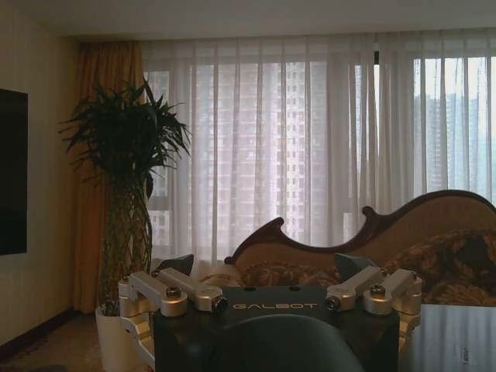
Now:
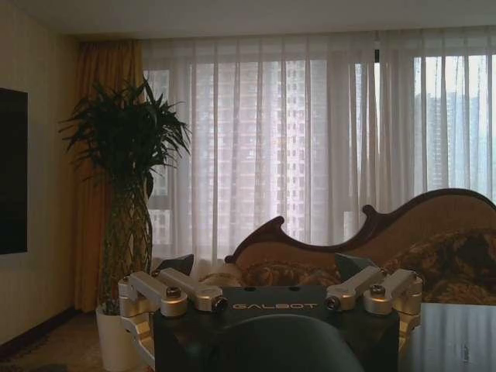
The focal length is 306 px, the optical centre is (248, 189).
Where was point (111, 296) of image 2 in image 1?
[110, 297]
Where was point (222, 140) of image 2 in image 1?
[222, 141]
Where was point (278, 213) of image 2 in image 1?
[278, 214]
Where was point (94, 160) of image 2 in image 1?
[95, 161]
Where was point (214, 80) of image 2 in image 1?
[214, 82]
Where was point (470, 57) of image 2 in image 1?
[469, 59]
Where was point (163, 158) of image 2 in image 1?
[163, 159]
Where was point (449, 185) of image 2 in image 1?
[449, 187]
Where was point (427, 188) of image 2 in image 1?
[426, 190]
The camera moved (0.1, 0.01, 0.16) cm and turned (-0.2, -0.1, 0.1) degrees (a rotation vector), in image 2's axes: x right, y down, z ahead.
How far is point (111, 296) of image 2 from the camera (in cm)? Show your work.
Same point in image 1: (110, 297)
Lens distortion: small
With the camera's turn undone = (110, 297) rotated by (0.2, 0.1, -0.1) degrees = (111, 296)
Shift in x = 111 - 111 = 0 px, too small to triangulate
Depth by eye ≈ 183.0 cm
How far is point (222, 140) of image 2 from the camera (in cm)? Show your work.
Same point in image 1: (222, 141)
Lens distortion: small
With the camera's turn undone = (222, 141) rotated by (0.2, 0.1, -0.1) degrees = (222, 140)
Shift in x = 222 - 222 = 0 px, too small to triangulate
Depth by eye ≈ 257.2 cm
